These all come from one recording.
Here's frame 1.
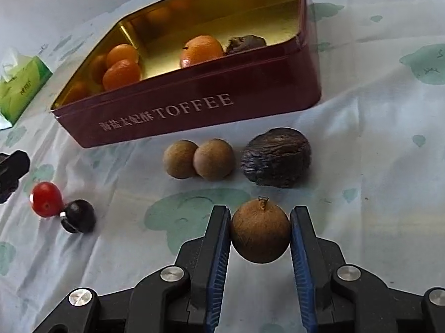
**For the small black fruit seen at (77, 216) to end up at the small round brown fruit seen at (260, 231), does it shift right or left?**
right

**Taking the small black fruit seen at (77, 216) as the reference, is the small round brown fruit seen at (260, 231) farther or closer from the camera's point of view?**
closer

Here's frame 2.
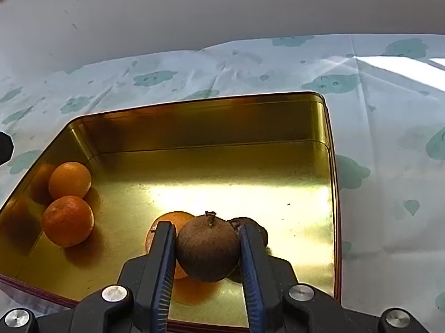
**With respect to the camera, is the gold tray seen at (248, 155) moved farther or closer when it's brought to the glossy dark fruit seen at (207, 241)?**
closer

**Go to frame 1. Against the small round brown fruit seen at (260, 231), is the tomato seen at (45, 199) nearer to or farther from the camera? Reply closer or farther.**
farther

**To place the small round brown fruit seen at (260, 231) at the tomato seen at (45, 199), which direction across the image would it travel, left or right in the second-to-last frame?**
left

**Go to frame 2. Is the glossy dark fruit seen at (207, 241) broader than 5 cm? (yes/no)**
no

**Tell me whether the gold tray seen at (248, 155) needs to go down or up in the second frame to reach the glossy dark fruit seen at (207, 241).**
down

